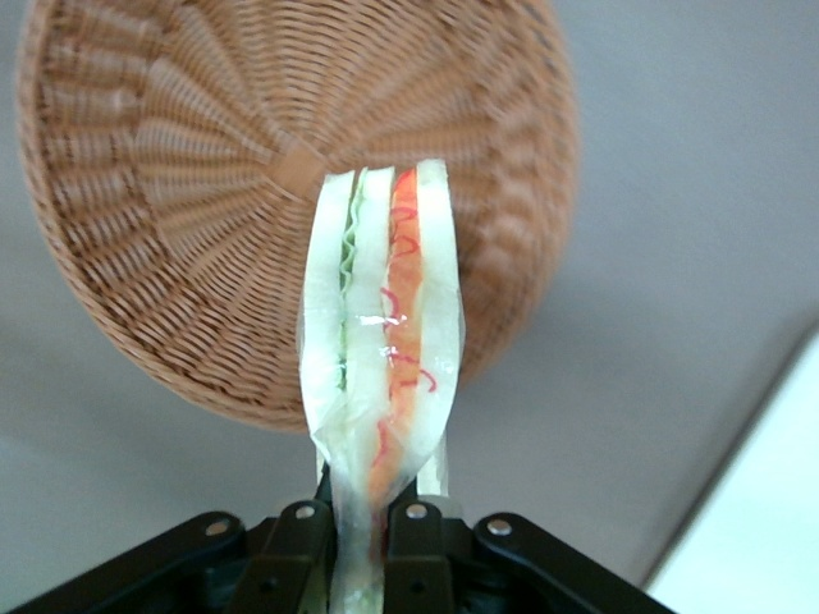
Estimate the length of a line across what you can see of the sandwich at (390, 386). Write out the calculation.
Real size ≈ 4.5 cm
Edge pixels: (301, 386), (456, 386)
Size in pixels = 456 − 301 = 155 px
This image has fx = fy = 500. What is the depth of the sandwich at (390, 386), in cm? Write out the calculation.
Depth = focal length × real size ÷ size in pixels = 500 × 4.5 ÷ 155 = 14.5 cm
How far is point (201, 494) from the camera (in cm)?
38.5
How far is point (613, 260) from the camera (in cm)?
29.5
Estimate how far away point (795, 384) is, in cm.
29.8
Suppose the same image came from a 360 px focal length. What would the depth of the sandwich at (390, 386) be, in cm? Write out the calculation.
Depth = focal length × real size ÷ size in pixels = 360 × 4.5 ÷ 155 = 10.5 cm
